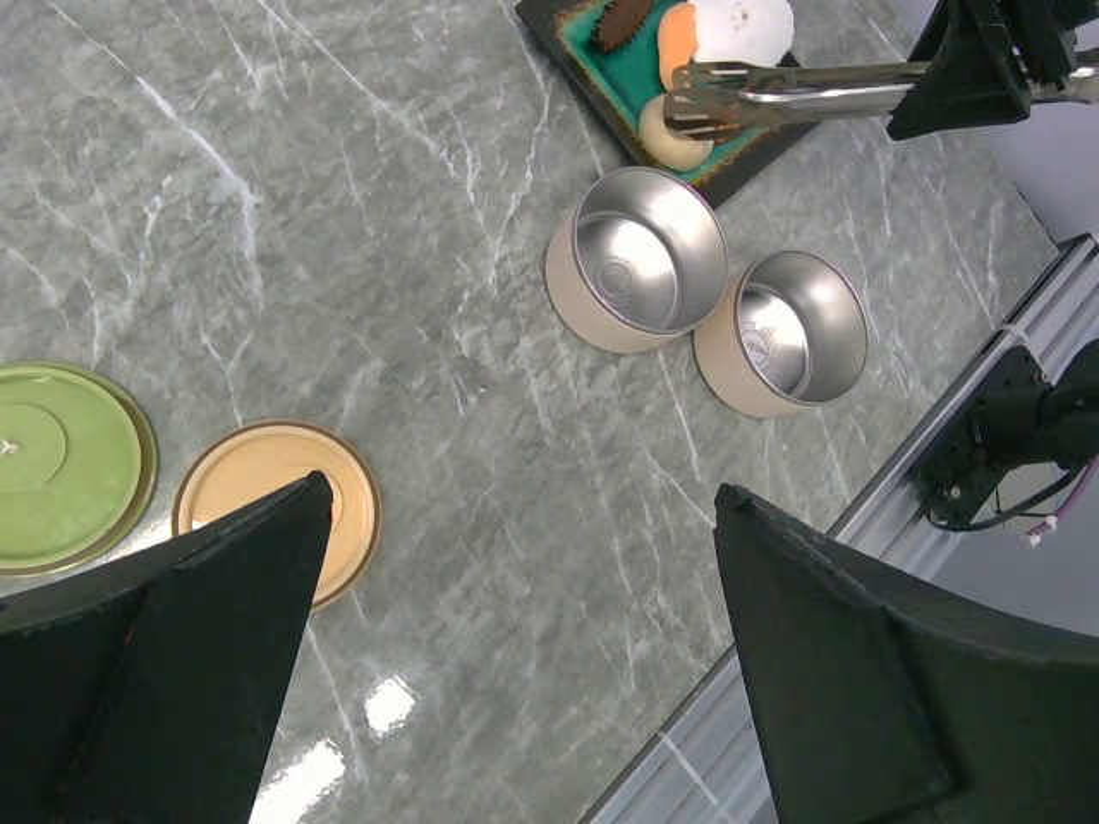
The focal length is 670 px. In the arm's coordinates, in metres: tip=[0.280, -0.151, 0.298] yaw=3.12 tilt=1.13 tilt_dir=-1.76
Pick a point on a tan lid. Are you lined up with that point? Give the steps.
Tan lid: pixel (258, 459)
Going straight down, the gripper lands at: (382, 539)
Offset right in the image: about -0.075 m
Offset up in the image: about 0.043 m
Image right, in the arm's axes = (cos(yaw), sin(yaw)) = (cos(3.12), sin(3.12)) = (-1.000, 0.022)
Image up, in the arm's axes = (-sin(yaw), cos(yaw)) = (-0.022, -1.000)
Move = offset right * image right + offset up * image up = -0.075 * (-1.000, 0.022) + 0.043 * (-0.022, -1.000) = (0.074, -0.045) m
Target = tip + move = (0.280, -0.151) + (0.074, -0.045) = (0.354, -0.196) m
Length of the move = sqrt(0.074^2 + (-0.045)^2) = 0.087 m
Lined up (within 0.02 m)? 0.087 >= 0.02, so no
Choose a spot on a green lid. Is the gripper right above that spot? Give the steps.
Green lid: pixel (71, 447)
Going straight down, the gripper lands at: (382, 539)
Offset right in the image: about -0.169 m
Offset up in the image: about 0.043 m
Image right, in the arm's axes = (cos(yaw), sin(yaw)) = (cos(3.12), sin(3.12)) = (-1.000, 0.022)
Image up, in the arm's axes = (-sin(yaw), cos(yaw)) = (-0.022, -1.000)
Move = offset right * image right + offset up * image up = -0.169 * (-1.000, 0.022) + 0.043 * (-0.022, -1.000) = (0.168, -0.047) m
Target = tip + move = (0.280, -0.151) + (0.168, -0.047) = (0.448, -0.198) m
Length of the move = sqrt(0.168^2 + (-0.047)^2) = 0.174 m
Lined up (within 0.02 m)? 0.174 >= 0.02, so no
